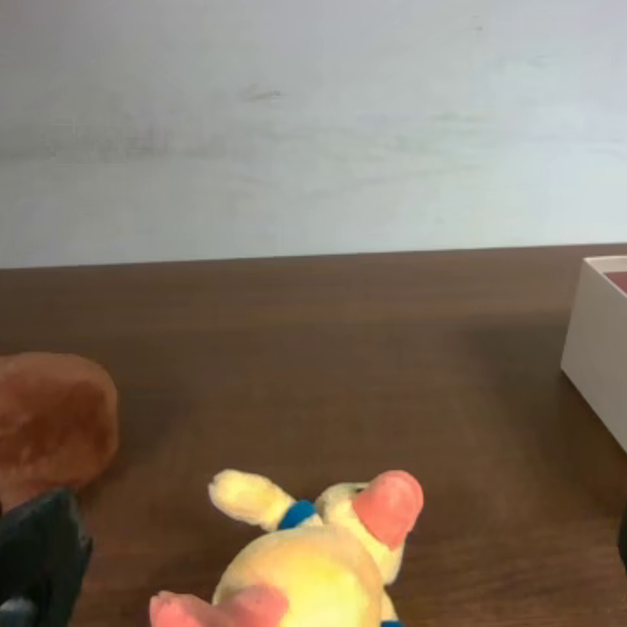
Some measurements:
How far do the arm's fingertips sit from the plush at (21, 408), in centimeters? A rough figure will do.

26

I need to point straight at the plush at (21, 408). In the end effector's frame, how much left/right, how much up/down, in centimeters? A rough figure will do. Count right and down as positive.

-17, 10

